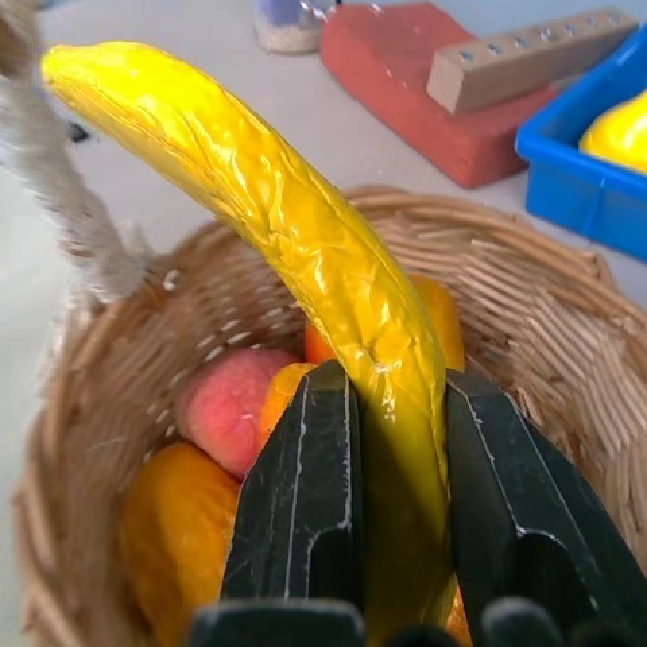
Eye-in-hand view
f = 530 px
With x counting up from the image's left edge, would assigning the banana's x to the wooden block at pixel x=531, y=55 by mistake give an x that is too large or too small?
Too small

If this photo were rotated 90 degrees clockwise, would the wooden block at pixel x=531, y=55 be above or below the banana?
Below

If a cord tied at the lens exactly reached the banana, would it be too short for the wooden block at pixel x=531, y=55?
Yes

